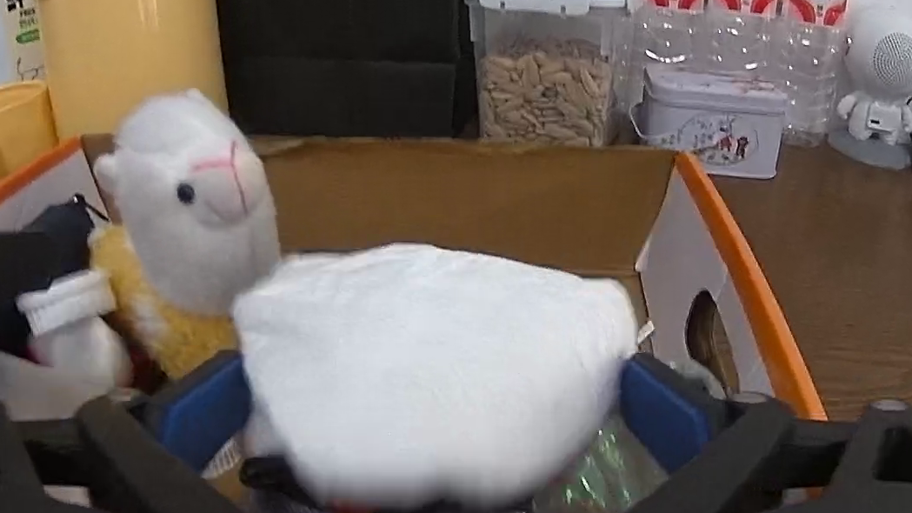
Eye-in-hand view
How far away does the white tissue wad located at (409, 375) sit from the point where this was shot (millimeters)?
123 millimeters

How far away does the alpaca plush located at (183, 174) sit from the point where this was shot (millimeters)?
188 millimeters

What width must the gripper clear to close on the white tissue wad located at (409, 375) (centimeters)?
8 centimeters

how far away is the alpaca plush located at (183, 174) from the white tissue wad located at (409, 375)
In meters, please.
0.11 meters

